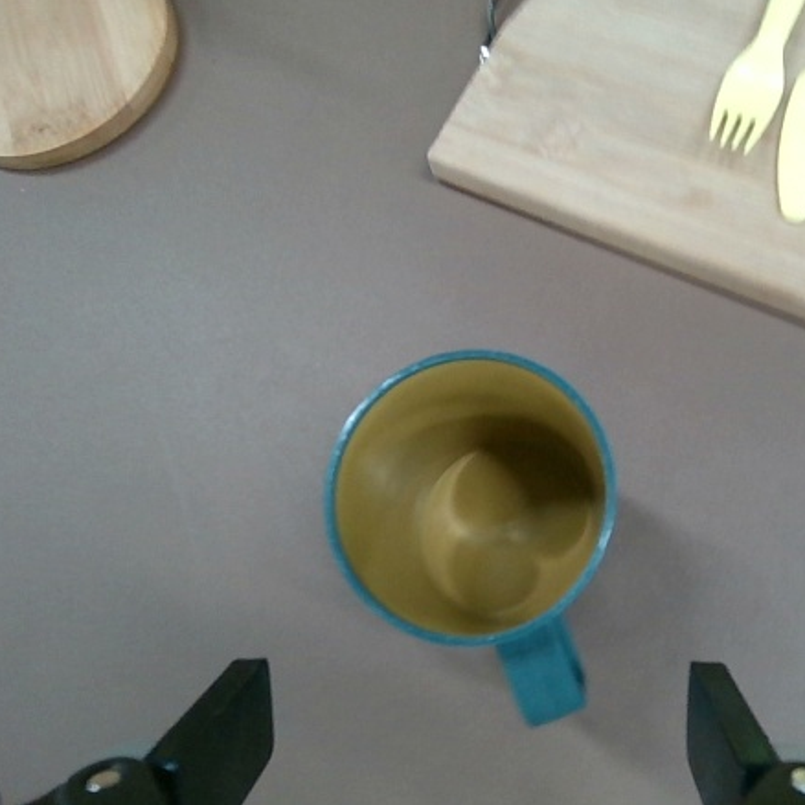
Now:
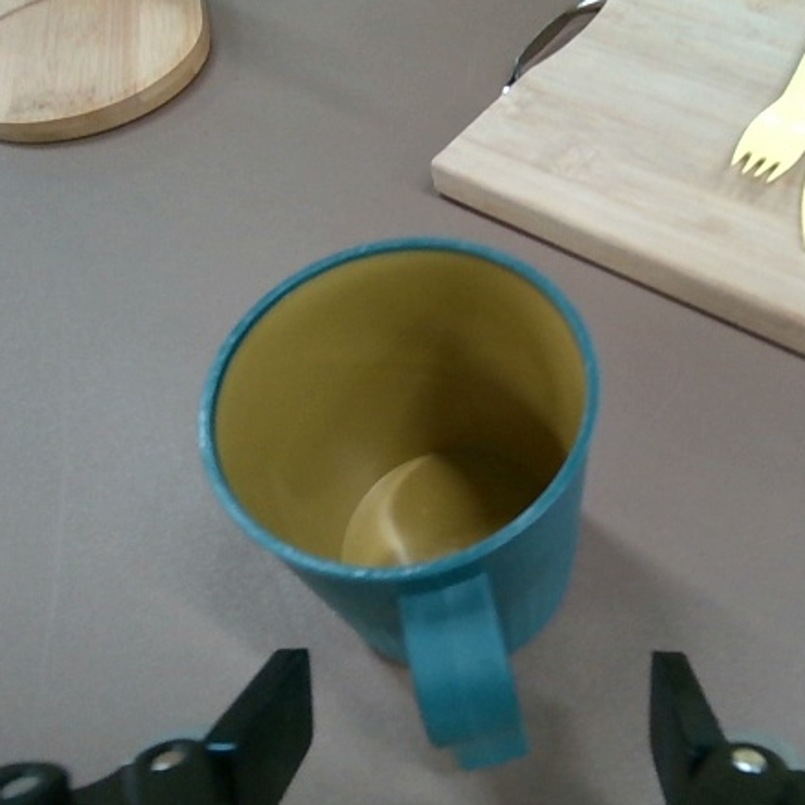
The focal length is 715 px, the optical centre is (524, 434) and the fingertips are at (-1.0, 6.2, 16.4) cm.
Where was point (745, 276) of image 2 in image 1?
[728, 251]
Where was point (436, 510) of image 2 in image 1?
[490, 498]
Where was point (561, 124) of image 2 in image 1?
[543, 94]
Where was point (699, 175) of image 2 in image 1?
[680, 139]
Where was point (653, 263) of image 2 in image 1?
[644, 244]
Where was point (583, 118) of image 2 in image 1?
[564, 84]
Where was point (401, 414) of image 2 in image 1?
[450, 438]
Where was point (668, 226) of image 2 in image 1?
[655, 204]
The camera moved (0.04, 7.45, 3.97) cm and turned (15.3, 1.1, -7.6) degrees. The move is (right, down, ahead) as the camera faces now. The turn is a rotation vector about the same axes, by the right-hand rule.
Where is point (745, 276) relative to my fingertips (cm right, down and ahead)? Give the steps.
Same point in image 1: (728, 251)
Lens distortion: small
With the camera's turn undone = (728, 251) rotated by (-15.3, -1.1, 7.6) degrees = (717, 472)
Parallax in y = 472 - 276 = 196 px
Pixels from centre = 472 - 434 = 38 px
Depth = (focal length * move down - pixels from centre * move ahead) / parallax = (715 * 7.45 - 38 * 3.97) / 196 = (5326.75 - 150.86) / 196 = 5175.89 / 196 = 26.4 cm
Right of the camera = (x - centre x) * depth / focal length = (745 - 524) * 26.4 / 715 = 8.2 cm
Down from the camera = (y - centre y) * depth / focal length = (276 - 434) * 26.4 / 715 = -5.8 cm
From the fingertips = (right, down, depth) - fingertips = (8.2, -5.8, 26.4) - (-1.0, 6.2, 16.4) = (9.2, -12.0, 10.0) cm
Is that point where the fingertips would close? no
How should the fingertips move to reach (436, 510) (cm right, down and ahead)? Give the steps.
Same point in image 1: (490, 498)
Lens distortion: small
With the camera's turn undone = (490, 498) rotated by (-15.3, -1.1, 7.6) degrees = (452, 693)
Parallax in y = 693 - 510 = 183 px
Pixels from centre = 693 - 434 = 259 px
Depth = (focal length * move down - pixels from centre * move ahead) / parallax = (715 * 7.45 - 259 * 3.97) / 183 = (5326.75 - 1028.23) / 183 = 4298.52 / 183 = 23.5 cm
Right of the camera = (x - centre x) * depth / focal length = (436 - 524) * 23.5 / 715 = -2.9 cm
Down from the camera = (y - centre y) * depth / focal length = (510 - 434) * 23.5 / 715 = 2.5 cm
From the fingertips = (right, down, depth) - fingertips = (-2.9, 2.5, 23.5) - (-1.0, 6.2, 16.4) = (-1.9, -3.7, 7.1) cm
Is that point where the fingertips would close? no
